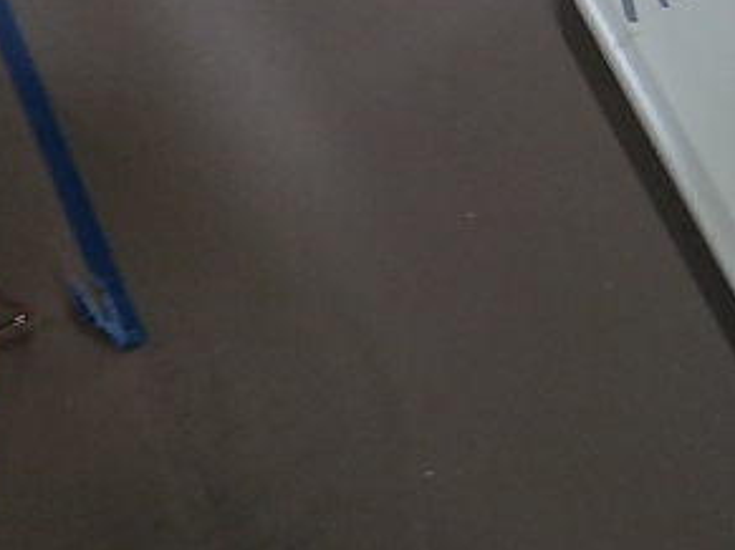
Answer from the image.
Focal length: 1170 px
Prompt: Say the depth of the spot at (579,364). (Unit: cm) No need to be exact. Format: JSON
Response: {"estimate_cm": 38}

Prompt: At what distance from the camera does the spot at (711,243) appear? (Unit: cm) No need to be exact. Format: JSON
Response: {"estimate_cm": 39}

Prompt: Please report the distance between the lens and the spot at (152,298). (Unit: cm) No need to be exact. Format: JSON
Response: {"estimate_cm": 39}

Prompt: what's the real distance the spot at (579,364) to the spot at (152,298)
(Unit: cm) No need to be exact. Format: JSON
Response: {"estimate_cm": 14}

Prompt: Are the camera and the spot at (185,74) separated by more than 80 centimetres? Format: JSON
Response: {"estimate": false}

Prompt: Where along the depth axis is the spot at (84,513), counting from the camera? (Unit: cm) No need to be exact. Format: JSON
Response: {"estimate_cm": 38}

